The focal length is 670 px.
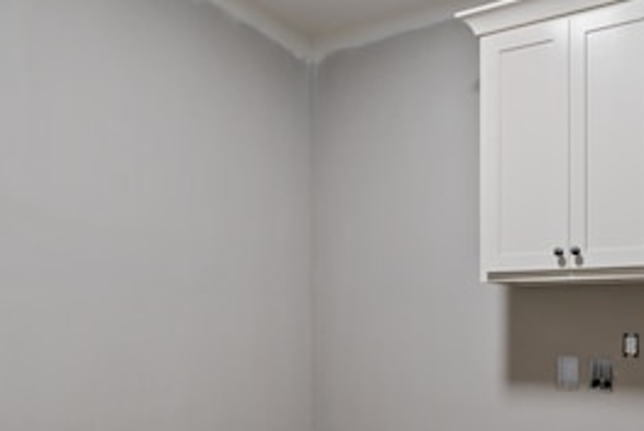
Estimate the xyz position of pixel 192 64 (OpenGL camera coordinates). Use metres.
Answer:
(-0.53, 0.65, -3.46)

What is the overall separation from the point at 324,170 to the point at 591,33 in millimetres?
1727

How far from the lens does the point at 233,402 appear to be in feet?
11.0

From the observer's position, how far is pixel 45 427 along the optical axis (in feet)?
8.98

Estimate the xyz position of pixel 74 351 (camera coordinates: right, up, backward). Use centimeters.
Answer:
(-90, -55, -286)

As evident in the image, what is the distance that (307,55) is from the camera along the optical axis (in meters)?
4.03

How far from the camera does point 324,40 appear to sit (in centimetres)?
400

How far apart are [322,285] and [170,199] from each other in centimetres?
93

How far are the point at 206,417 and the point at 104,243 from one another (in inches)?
35.1

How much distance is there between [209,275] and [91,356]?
0.65m

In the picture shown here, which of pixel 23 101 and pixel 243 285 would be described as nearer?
pixel 23 101

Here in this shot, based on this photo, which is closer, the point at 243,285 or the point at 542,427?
the point at 542,427

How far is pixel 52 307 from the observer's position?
112 inches

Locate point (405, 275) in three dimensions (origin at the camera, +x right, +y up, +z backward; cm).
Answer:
(43, -31, -342)

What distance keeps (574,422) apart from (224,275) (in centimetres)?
179

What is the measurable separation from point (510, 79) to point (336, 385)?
6.07 ft

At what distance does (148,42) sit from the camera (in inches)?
130

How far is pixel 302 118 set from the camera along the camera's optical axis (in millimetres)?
3930

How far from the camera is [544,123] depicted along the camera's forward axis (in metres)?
2.64

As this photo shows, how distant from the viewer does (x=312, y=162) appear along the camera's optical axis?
393cm

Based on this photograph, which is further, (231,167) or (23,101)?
(231,167)
